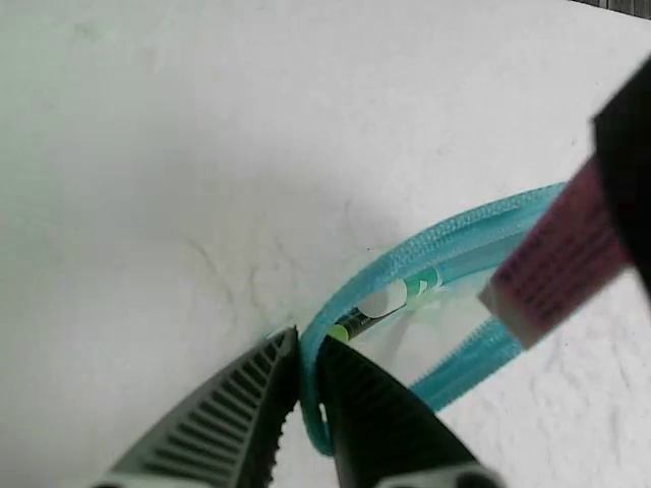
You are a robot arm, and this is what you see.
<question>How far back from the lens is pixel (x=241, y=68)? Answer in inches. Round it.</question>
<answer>14 inches.</answer>
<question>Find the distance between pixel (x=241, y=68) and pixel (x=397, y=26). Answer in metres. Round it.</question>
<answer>0.13 metres.</answer>
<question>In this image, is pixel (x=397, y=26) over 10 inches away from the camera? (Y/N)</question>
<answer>Y.</answer>
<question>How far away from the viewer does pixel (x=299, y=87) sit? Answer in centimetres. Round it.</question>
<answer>35 centimetres.</answer>
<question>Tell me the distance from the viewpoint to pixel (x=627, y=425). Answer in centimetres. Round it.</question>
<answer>30 centimetres.</answer>
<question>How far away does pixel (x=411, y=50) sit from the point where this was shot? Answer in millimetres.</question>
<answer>355 millimetres.</answer>
